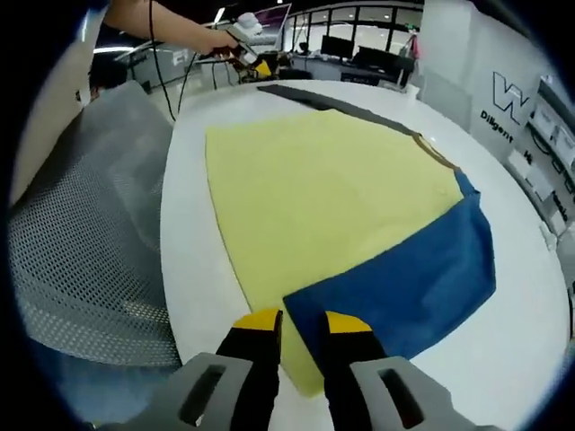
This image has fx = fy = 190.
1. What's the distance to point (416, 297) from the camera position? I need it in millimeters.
about 130 mm
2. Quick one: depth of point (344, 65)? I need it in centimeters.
about 158.9 cm
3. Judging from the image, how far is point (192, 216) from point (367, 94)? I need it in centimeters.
about 70.3 cm
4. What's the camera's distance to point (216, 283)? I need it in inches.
about 5.3 in
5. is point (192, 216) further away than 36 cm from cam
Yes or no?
no
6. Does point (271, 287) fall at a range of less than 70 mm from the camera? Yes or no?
no
